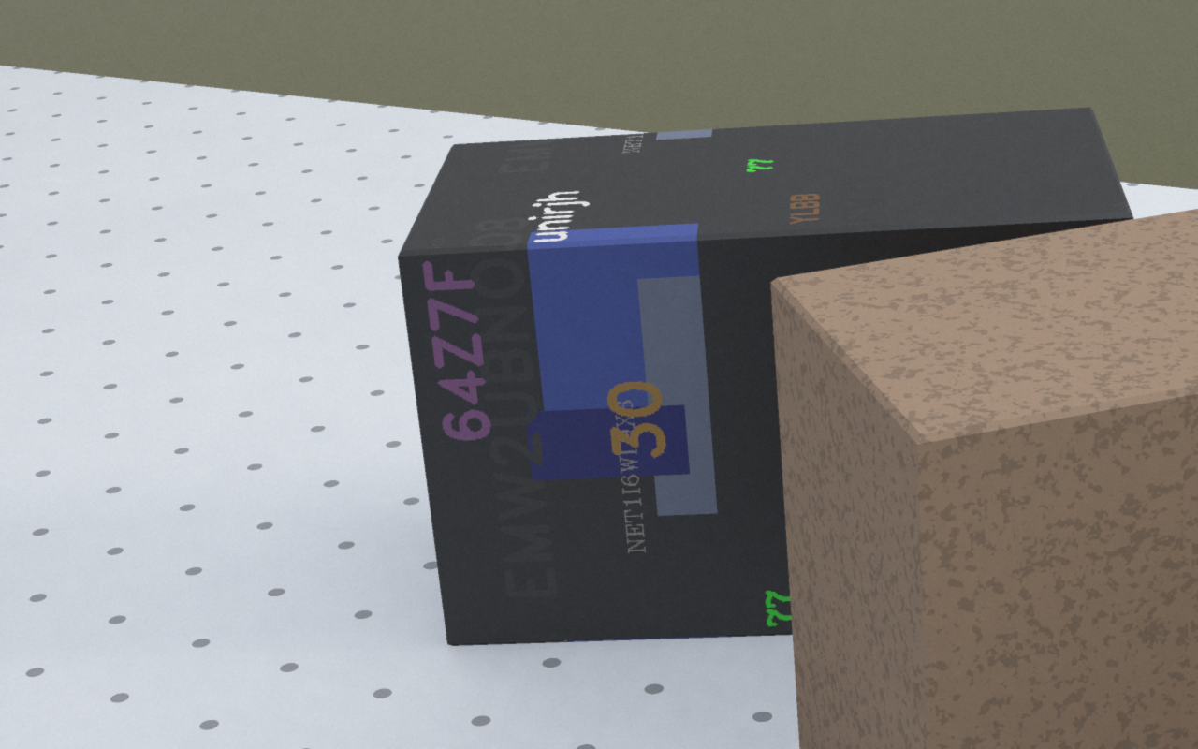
- Nearer to camera: the point at 776,559, or the point at 1180,446?
= point at 1180,446
- What's the depth of the point at 646,661 in this frame in m? Just the number.
= 0.416
- How far into the scene is the point at 965,318, counting from the camera in m? Just the number.
= 0.310
- Next: depth of the point at 540,390 minus depth of the point at 1137,712. Use m. Just the number.
= 0.106
- the depth at the point at 997,187 in m? Just the number.
= 0.400
